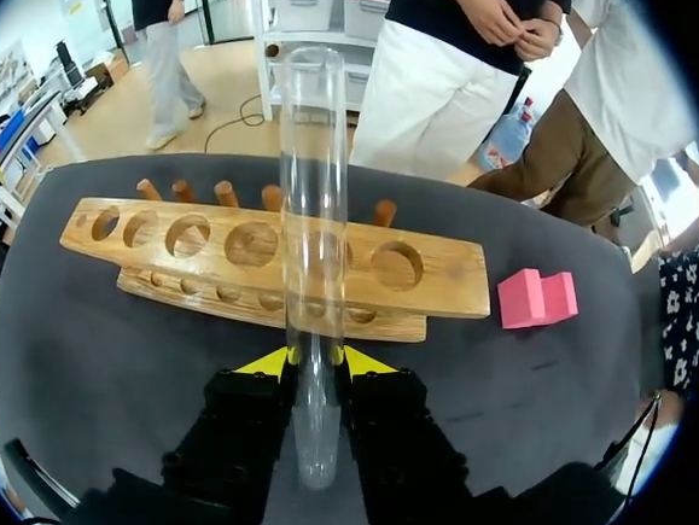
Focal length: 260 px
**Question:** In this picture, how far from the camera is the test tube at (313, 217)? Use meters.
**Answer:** Looks like 0.079 meters.

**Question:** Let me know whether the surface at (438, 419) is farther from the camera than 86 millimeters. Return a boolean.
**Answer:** True

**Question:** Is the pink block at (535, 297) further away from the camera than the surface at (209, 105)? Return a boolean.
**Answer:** False

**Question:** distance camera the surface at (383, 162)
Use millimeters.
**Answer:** The depth is 634 millimeters.

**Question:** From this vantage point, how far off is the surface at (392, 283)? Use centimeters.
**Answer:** 10.3 centimeters or so.

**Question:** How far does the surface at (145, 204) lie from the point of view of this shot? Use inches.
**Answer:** Estimated at 3.8 inches.

